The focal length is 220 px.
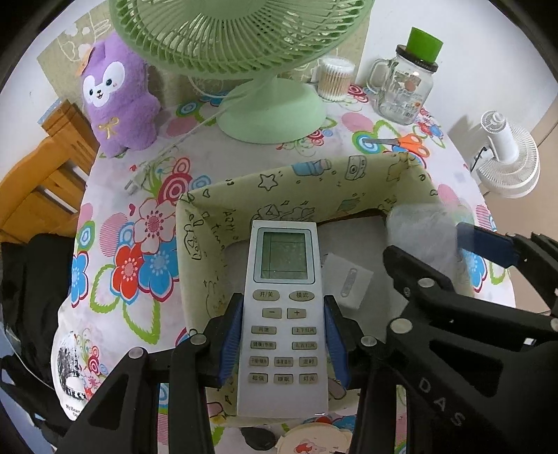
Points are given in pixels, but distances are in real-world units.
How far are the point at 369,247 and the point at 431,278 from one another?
0.477ft

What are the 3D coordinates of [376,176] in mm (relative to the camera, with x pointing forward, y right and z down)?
(156, 77, -55)

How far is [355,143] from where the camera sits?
0.905 ft

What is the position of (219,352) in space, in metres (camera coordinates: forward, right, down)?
(0.068, -0.022, 0.039)

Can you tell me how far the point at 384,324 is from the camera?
0.621ft

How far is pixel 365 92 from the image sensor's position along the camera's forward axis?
13.04 inches

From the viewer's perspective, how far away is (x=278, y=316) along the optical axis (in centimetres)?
10.5

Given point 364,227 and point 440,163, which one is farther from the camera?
point 440,163

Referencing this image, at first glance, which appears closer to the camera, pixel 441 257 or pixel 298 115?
pixel 441 257

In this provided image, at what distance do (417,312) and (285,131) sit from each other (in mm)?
276

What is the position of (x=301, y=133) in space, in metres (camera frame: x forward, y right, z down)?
(0.274, 0.029, -0.156)

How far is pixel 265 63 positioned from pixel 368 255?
218 mm

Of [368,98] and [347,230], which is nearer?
[347,230]

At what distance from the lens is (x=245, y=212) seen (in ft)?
0.522

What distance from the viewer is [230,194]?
0.460 ft

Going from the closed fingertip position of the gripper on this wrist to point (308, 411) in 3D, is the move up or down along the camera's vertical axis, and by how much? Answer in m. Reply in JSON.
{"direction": "down", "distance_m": 0.043}

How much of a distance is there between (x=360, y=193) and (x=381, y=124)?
22.4cm

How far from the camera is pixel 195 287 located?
120 mm

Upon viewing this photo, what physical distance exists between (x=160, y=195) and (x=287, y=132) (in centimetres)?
19.2

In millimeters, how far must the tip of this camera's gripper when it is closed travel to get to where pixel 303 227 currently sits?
50

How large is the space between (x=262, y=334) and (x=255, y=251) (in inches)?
1.95

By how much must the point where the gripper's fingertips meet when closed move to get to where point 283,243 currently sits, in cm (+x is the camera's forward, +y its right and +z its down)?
(0.2, 0.2, -3.5)

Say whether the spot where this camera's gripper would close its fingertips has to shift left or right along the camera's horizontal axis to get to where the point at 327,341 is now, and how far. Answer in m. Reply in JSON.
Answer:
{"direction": "right", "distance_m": 0.023}

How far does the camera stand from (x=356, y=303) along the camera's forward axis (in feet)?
0.563

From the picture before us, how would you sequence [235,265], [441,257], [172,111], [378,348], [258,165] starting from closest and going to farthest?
[378,348] < [441,257] < [235,265] < [258,165] < [172,111]

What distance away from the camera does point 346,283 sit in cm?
17.7

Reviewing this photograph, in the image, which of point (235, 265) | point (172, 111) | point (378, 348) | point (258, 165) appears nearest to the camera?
point (378, 348)
